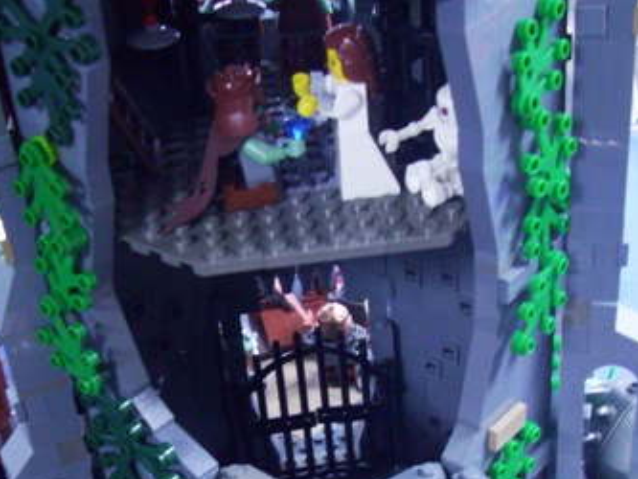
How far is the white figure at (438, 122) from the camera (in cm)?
30.2
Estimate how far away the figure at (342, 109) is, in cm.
30.5
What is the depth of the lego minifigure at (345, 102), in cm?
30.5
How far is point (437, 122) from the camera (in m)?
0.290
